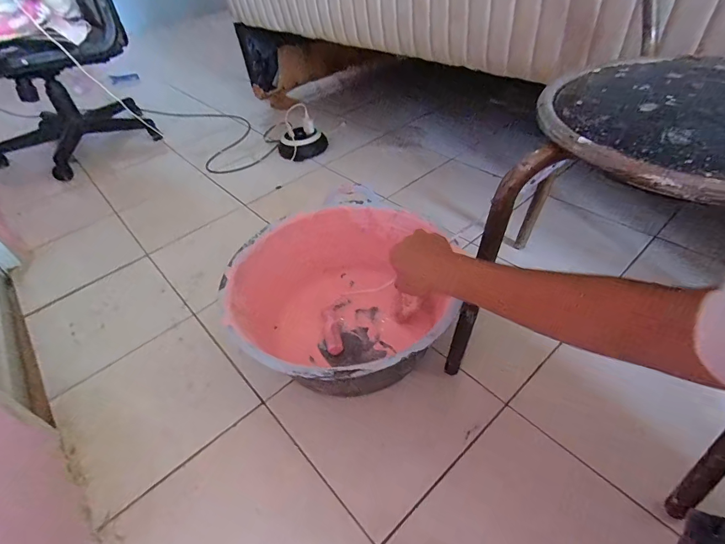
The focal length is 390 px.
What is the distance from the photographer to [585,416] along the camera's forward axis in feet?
2.063

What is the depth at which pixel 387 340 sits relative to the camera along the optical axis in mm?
772

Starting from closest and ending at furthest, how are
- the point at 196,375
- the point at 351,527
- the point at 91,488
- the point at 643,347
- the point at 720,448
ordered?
1. the point at 643,347
2. the point at 720,448
3. the point at 351,527
4. the point at 91,488
5. the point at 196,375

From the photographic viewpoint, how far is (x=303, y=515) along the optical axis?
1.865 ft

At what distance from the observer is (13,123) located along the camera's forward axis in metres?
2.094

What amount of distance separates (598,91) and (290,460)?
65.2 centimetres

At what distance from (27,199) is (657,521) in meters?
1.919

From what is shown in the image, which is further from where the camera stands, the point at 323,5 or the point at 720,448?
the point at 323,5

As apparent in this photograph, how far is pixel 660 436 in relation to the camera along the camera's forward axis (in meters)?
0.584

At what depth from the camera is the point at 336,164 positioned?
1.319 meters

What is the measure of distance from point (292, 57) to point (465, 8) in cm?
121.7

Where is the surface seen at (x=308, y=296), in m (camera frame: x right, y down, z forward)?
(-0.117, 0.052, 0.842)

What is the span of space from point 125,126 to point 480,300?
1.808 metres

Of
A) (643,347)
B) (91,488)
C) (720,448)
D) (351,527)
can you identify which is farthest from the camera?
(91,488)

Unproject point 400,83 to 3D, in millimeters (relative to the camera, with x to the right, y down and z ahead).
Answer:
(142, -708, 1464)

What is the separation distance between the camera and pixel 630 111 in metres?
0.381

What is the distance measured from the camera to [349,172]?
1.335 metres

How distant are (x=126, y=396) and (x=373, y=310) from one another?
504 millimetres

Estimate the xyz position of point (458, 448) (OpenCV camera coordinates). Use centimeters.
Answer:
(15.4, 28.4, 62.7)

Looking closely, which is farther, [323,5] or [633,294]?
[323,5]

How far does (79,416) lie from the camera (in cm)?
72.1

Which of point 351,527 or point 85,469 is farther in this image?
point 85,469

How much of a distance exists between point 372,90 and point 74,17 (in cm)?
108.5
